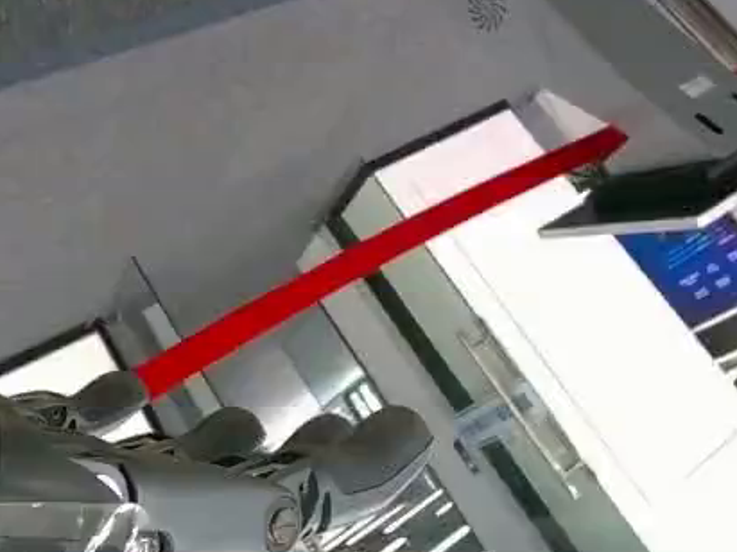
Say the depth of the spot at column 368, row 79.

2.74 metres.

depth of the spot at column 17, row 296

2.43 metres.

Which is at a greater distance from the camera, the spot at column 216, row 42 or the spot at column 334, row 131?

The spot at column 334, row 131.

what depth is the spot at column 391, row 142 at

3.44 metres.

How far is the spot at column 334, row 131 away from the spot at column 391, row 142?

0.55 metres.

